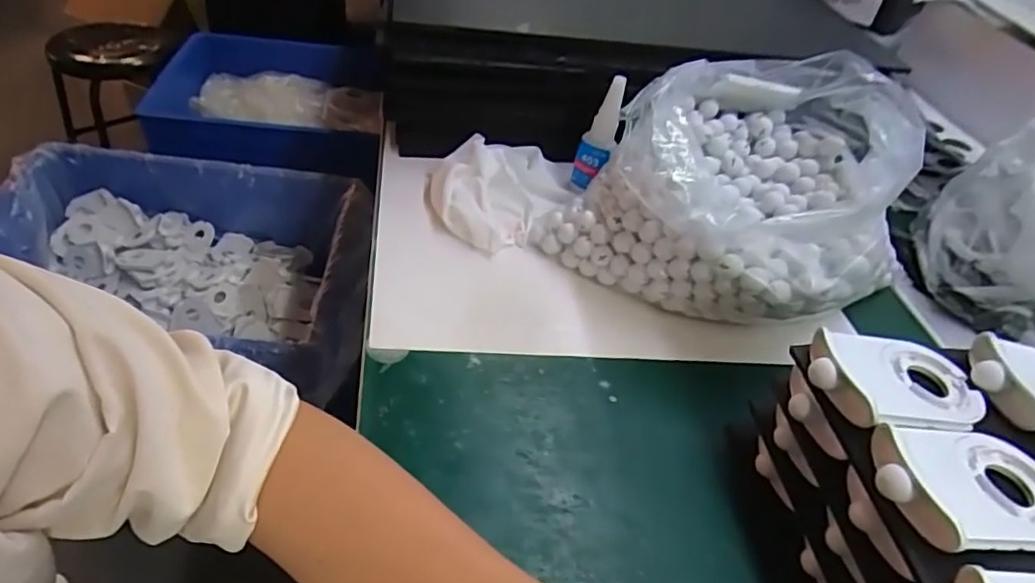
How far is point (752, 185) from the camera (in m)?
0.413
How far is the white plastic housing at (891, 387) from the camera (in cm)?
31.8
